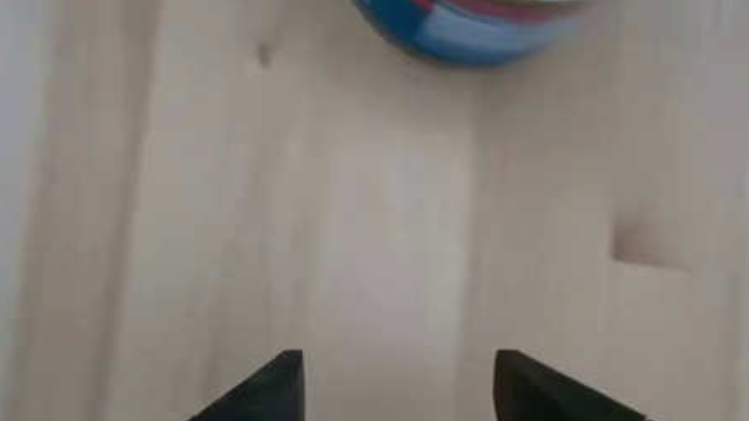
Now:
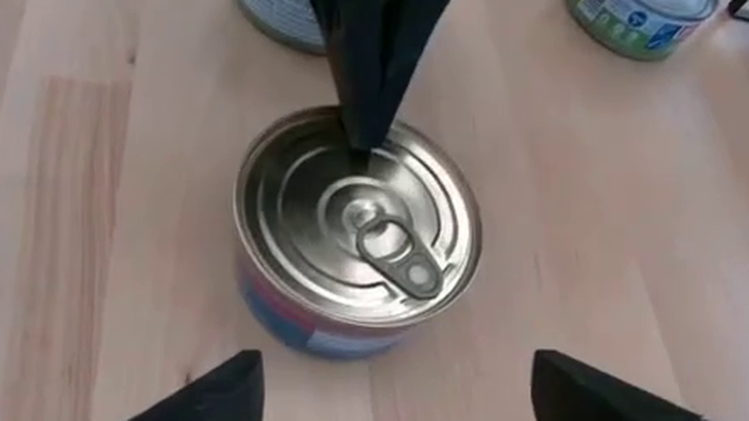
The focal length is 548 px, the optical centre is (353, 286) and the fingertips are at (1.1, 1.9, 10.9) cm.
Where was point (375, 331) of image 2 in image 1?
[518, 9]
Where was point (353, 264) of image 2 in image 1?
out of view
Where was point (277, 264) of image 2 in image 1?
out of view
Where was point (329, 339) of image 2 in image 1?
[453, 22]
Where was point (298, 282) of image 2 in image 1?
out of view
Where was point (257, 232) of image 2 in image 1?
out of view
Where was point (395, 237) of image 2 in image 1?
out of view
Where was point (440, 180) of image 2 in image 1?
out of view
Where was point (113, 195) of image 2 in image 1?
out of view
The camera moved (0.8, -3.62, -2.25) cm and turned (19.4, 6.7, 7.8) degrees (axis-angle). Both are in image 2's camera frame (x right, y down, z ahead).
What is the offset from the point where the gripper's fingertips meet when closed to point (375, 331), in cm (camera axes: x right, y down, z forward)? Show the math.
In image 1: (518, 9)
Lens distortion: small
With the camera's turn undone = (518, 9) rotated by (-19.4, -6.7, -7.8) degrees = (414, 205)
Parallax in y = 205 - 331 = -126 px
Pixels from centre = 205 - 286 = -81 px
Depth = (focal length * move down - pixels from centre * move ahead) / parallax = (548 * (-3.62) - (-81) * (-2.25)) / (-126) = (-1983.76 - 182.25) / (-126) = -2166.01 / (-126) = 17.2 cm
Right of the camera = (x - centre x) * depth / focal length = (375 - 353) * 17.2 / 548 = 0.7 cm
Down from the camera = (y - centre y) * depth / focal length = (331 - 286) * 17.2 / 548 = 1.4 cm
Offset = (right, down, depth) - fingertips = (0.7, 1.4, 17.2) - (1.1, 1.9, 10.9) = (-0.4, -0.5, 6.3) cm
Between the fingers? no
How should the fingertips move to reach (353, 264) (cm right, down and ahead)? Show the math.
In image 1: out of view, so can't triangulate
Depth ~ 17.5 cm
Right of the camera = (x - centre x) * depth / focal length = (353 - 353) * 17.5 / 548 = 0.0 cm
Down from the camera = (y - centre y) * depth / focal length = (264 - 286) * 17.5 / 548 = -0.7 cm
Offset = (right, down, depth) - fingertips = (0.0, -0.7, 17.5) - (1.1, 1.9, 10.9) = (-1.1, -2.6, 6.6) cm
Between the fingers? no
